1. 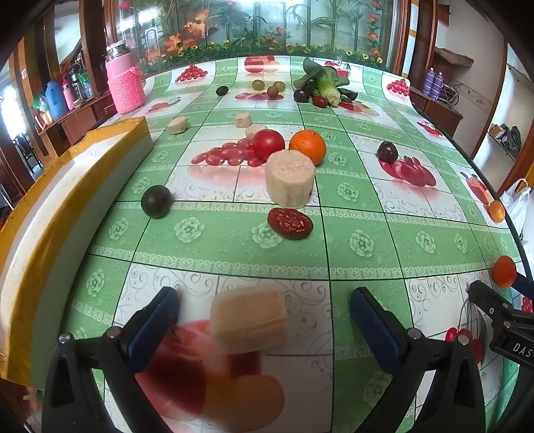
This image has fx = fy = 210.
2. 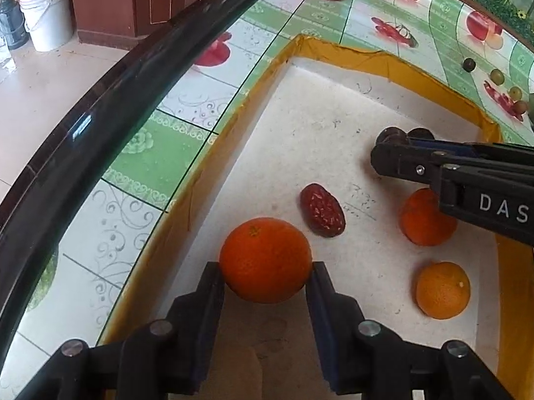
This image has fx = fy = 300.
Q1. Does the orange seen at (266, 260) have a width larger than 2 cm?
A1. Yes.

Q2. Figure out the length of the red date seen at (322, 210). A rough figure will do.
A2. Roughly 3 cm.

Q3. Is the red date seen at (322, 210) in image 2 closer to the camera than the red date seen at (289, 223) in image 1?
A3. No.

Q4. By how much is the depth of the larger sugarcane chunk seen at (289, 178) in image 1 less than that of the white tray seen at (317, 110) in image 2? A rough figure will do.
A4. 7 cm.

